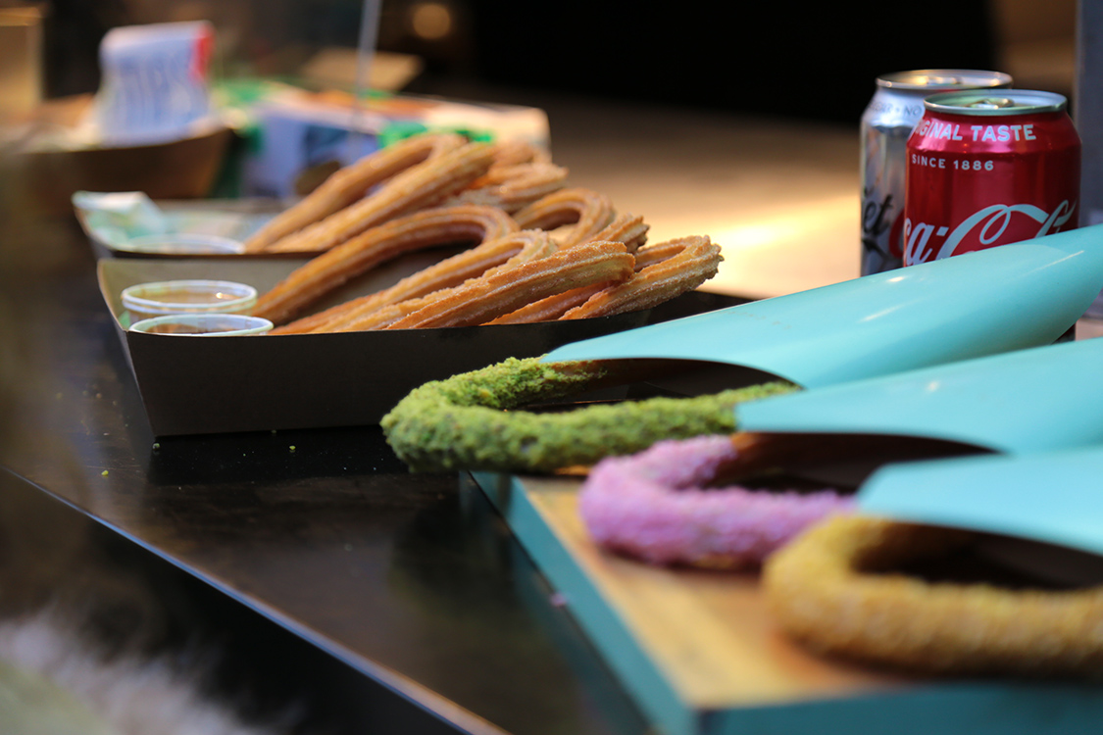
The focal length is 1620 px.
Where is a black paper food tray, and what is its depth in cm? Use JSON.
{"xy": [310, 359], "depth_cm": 55.8}
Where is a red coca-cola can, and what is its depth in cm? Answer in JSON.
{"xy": [989, 173], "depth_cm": 57.8}
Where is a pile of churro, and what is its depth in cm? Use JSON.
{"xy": [496, 229], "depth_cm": 69.4}
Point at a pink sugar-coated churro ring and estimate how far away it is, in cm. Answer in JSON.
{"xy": [694, 511], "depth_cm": 41.6}
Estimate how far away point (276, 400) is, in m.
0.56
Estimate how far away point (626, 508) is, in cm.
42.1
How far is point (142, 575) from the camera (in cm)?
49.5
